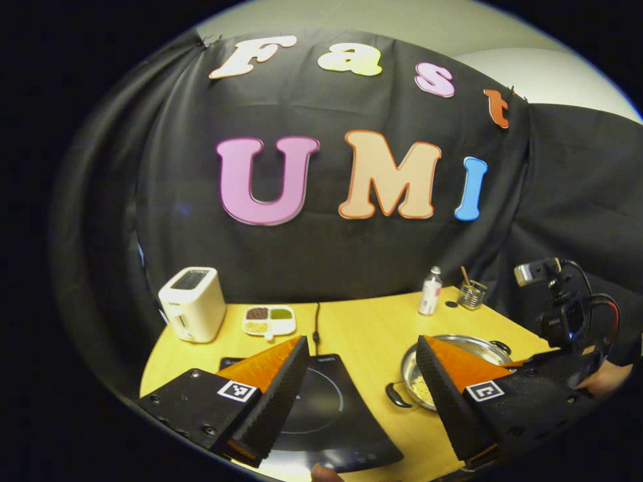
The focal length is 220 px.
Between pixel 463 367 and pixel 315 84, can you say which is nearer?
pixel 463 367

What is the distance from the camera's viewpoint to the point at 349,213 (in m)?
0.615

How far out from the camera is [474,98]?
20.75 inches

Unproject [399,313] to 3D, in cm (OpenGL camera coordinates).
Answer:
(24.5, -27.0, -62.3)

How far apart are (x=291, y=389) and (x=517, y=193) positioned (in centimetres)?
116.8

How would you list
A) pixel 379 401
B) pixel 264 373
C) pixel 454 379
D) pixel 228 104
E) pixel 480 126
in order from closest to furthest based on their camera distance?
pixel 454 379 → pixel 264 373 → pixel 379 401 → pixel 228 104 → pixel 480 126

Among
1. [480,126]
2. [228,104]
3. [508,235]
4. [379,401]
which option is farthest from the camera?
[508,235]

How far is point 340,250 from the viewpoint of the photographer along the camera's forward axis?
2.173 feet

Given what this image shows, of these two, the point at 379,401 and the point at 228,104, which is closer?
the point at 379,401

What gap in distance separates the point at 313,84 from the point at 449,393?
773 millimetres

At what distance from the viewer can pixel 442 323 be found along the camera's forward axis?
1.774ft

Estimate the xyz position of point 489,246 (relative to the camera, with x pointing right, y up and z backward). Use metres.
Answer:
(0.758, -0.024, -0.753)

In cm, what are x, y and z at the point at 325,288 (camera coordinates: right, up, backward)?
(0.9, -18.0, -69.7)

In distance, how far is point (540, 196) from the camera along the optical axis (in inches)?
21.79

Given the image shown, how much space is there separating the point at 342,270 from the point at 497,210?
72.1 cm

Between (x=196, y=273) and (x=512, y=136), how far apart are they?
4.750 ft

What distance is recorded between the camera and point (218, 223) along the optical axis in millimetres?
603

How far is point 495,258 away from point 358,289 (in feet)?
2.416

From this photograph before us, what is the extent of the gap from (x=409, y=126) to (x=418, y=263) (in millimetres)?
559

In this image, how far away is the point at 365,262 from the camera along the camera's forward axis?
0.689m

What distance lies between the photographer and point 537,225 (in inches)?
22.51

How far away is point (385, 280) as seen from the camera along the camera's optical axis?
0.728 m

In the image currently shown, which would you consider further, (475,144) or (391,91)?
(475,144)
